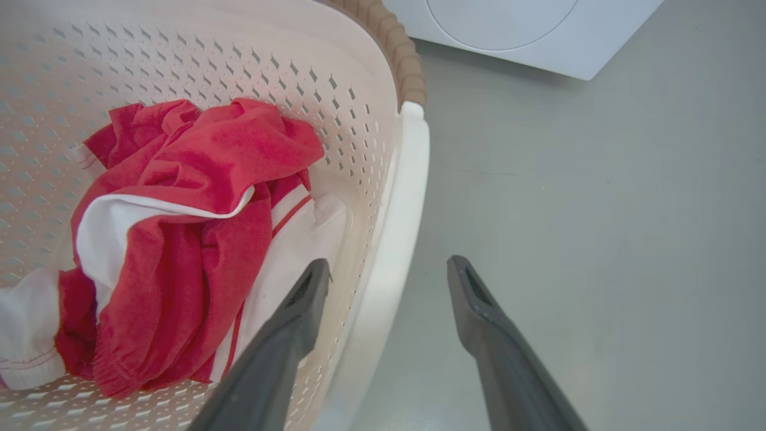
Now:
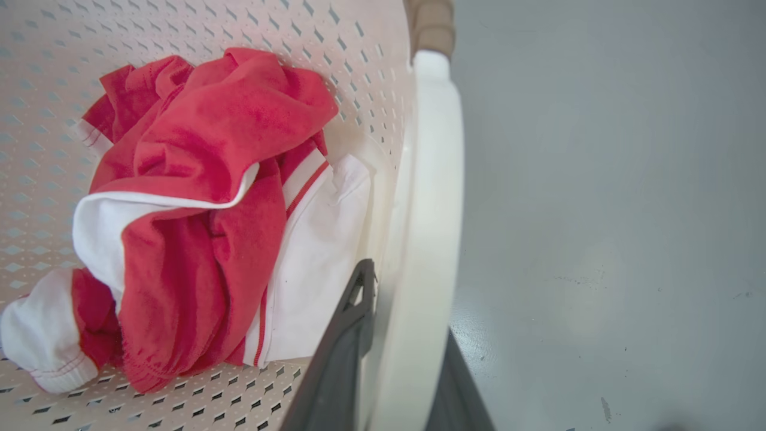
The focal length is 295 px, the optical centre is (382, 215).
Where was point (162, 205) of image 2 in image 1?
[168, 211]
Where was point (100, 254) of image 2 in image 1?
[99, 251]
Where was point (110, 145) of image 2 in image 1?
[104, 170]
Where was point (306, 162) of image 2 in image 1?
[292, 193]
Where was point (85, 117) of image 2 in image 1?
[86, 142]
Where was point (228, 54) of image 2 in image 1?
[236, 102]
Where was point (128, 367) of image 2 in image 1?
[99, 368]
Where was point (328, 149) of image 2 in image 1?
[311, 186]
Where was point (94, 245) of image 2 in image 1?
[95, 241]
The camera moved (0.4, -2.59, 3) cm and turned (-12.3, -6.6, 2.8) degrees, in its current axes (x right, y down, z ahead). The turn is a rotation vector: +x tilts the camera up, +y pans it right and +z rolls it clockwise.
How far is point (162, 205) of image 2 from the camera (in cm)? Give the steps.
Match in image 1: (168, 211)
Lens distortion: small
Corrected for the turn = (168, 211) rotated by (12.3, 6.6, -2.8) degrees = (211, 158)
Parallax in x = 211 - 162 = 49 px
Pixels from centre = 211 - 382 = -171 px
Depth = (focal length × move right - pixels from centre × move ahead) / parallax = (295 × 0.4 - (-171) × 3) / 49 = (118 - (-513)) / 49 = 631 / 49 = 12.9 cm
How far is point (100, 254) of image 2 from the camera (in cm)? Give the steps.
Match in image 1: (99, 251)
Lens distortion: too large to triangulate
Estimated depth ≈ 13.0 cm
